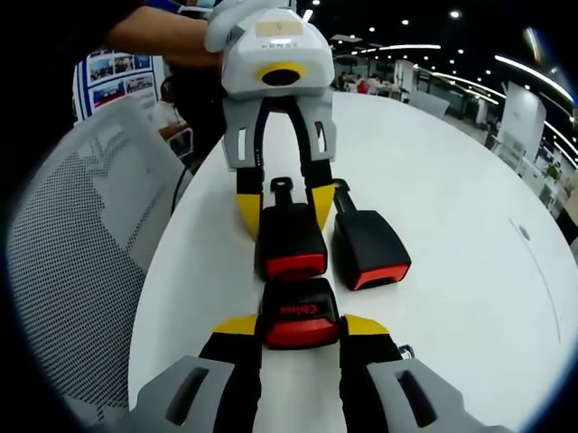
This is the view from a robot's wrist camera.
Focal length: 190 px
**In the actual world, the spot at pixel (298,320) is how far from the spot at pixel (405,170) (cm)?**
about 31 cm

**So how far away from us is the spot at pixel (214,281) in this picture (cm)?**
about 15 cm

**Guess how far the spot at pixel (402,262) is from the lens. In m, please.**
about 0.13 m

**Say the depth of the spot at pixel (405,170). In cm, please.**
about 29 cm

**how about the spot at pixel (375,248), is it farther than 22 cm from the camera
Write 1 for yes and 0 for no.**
0

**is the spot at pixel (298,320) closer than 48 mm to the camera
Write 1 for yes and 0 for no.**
0

